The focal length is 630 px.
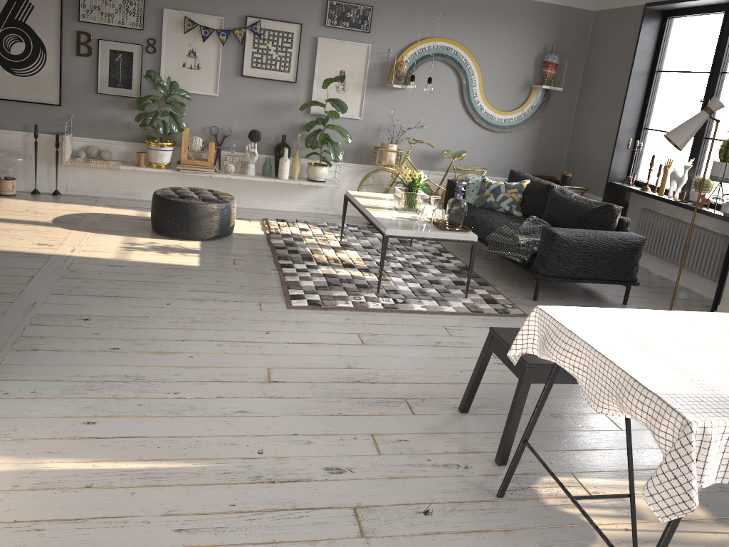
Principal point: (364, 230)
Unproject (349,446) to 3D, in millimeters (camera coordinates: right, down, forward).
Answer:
(-62, 917, 2670)

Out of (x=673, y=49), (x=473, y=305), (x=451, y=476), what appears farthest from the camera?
(x=673, y=49)

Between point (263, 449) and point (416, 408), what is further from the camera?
point (416, 408)

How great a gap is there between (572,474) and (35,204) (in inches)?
208

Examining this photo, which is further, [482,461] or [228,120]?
[228,120]

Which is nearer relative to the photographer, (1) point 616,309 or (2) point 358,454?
(1) point 616,309

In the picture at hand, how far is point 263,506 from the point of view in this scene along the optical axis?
224cm

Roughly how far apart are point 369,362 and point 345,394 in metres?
0.41

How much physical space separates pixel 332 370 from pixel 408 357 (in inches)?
19.9

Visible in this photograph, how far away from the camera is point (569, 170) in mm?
7570

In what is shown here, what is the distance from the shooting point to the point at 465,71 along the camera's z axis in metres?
7.08

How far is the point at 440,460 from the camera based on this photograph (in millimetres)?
2657

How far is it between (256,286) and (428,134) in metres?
3.46

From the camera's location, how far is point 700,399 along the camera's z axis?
1711 millimetres

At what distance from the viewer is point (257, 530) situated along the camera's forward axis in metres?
2.11

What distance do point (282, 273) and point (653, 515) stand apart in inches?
119

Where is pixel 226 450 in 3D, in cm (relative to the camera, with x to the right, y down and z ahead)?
(-55, 88, 253)

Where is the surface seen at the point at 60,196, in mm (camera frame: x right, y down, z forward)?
(-3063, -345, 6354)

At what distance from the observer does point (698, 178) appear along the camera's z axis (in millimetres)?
5672

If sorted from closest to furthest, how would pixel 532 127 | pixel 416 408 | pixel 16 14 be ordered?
pixel 416 408, pixel 16 14, pixel 532 127

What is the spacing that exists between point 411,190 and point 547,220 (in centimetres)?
146

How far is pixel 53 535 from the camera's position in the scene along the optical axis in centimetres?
198

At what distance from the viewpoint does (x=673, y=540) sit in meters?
2.34
